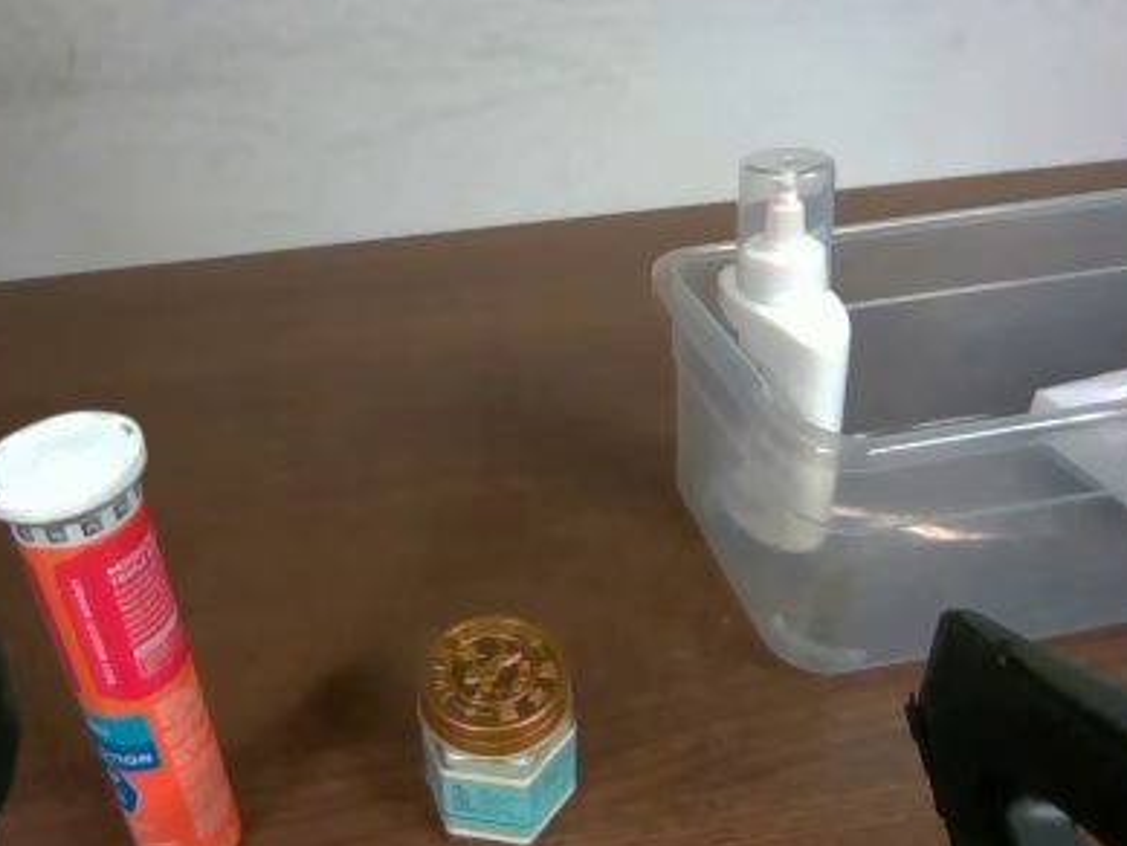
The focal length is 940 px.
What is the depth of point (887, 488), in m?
0.250
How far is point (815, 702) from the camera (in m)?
0.293
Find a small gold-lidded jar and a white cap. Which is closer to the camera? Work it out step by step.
Small gold-lidded jar: pixel (493, 690), depth ≈ 24.1 cm
White cap: pixel (62, 465), depth ≈ 19.7 cm
Comparison: 19.7 < 24.1
Closer to the camera: white cap
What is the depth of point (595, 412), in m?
0.440
